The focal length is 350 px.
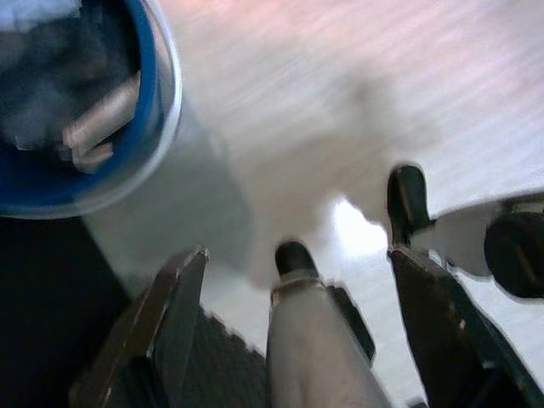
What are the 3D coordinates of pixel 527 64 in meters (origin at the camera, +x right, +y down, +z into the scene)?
(0.441, -0.240, 0.602)

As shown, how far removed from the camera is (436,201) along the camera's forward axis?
61.7 cm

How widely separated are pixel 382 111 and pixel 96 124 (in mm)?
453

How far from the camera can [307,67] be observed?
23.92 inches

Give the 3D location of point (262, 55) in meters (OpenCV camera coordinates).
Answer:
(-0.023, -0.258, 0.610)

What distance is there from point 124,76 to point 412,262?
1.522ft

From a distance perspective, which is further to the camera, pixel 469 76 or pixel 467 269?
pixel 469 76

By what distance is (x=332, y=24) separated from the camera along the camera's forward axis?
0.60m

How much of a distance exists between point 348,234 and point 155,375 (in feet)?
1.96

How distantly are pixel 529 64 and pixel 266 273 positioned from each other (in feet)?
1.95

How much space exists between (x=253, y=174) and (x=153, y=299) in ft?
1.82

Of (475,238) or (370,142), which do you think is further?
(370,142)

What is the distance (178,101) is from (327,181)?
0.29 metres

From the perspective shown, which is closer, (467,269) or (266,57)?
(467,269)

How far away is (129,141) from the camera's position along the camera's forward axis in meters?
0.42

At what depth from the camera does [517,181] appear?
2.016ft

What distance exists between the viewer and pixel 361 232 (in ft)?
2.10

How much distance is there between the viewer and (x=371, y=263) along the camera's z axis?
64.8cm

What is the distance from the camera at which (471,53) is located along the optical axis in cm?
60.0

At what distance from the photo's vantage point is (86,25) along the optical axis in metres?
0.44

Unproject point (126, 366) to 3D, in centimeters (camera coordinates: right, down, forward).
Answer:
(-2.8, 3.1, 6.4)
